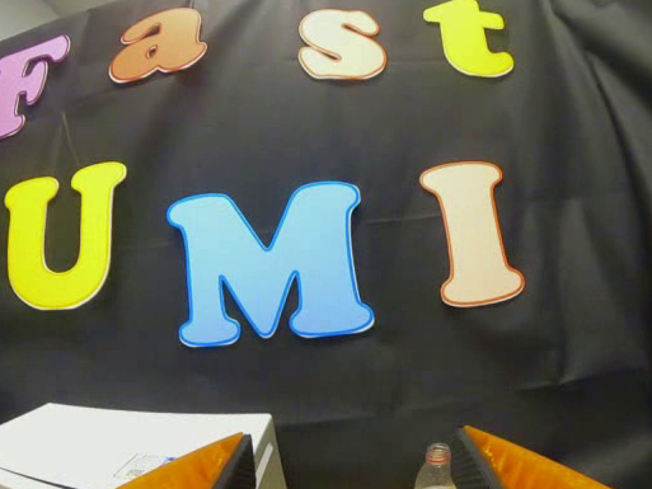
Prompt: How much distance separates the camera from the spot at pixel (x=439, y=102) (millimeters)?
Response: roughly 747 mm

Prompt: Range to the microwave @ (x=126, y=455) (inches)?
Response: roughly 14.8 in

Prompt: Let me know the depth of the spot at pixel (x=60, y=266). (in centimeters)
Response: roughly 67.3 cm

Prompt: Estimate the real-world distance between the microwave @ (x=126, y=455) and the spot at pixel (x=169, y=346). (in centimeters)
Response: roughly 31.7 cm

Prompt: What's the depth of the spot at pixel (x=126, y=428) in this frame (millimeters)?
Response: roughly 459 mm

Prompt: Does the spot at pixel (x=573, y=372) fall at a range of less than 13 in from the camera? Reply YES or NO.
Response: NO

